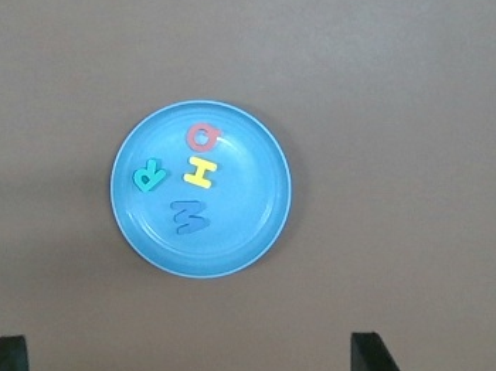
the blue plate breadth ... 8 inches
